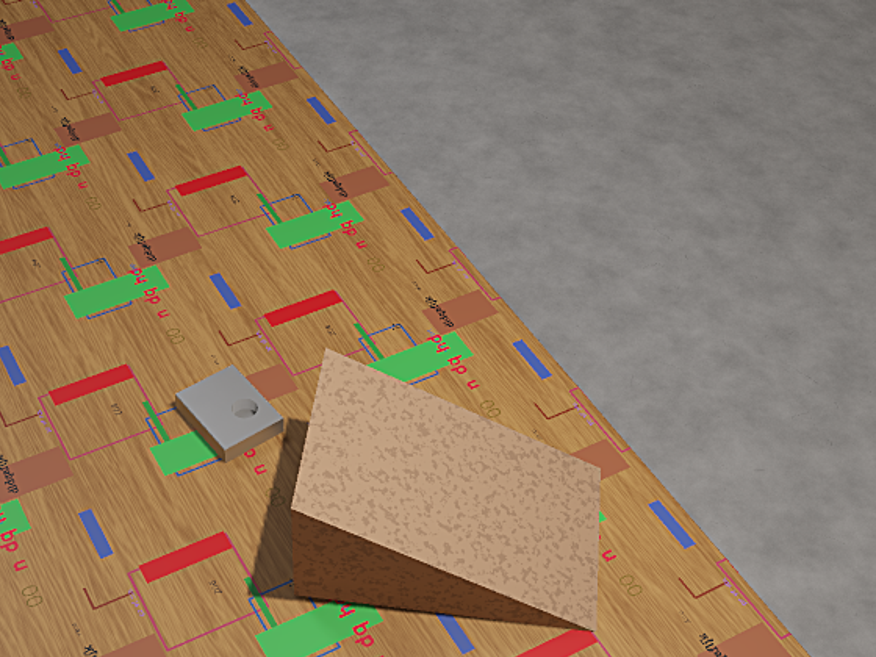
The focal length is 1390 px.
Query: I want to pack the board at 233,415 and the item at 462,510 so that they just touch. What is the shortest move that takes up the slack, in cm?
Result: 3.0 cm.
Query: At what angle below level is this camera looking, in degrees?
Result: 45°.
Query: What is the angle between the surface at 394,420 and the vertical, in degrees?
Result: 65°.
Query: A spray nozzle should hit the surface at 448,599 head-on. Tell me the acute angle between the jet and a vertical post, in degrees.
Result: 90°.
